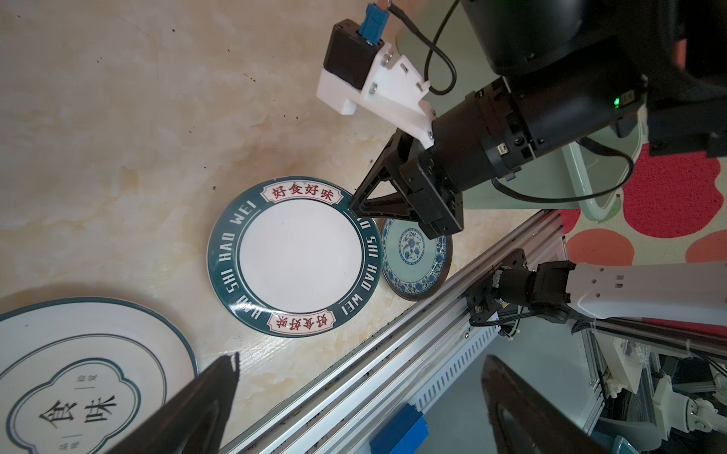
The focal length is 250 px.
**In 3D, how far are the fingertips from the white black-rimmed emblem plate near (x=294, y=256)?**
about 20.8 centimetres

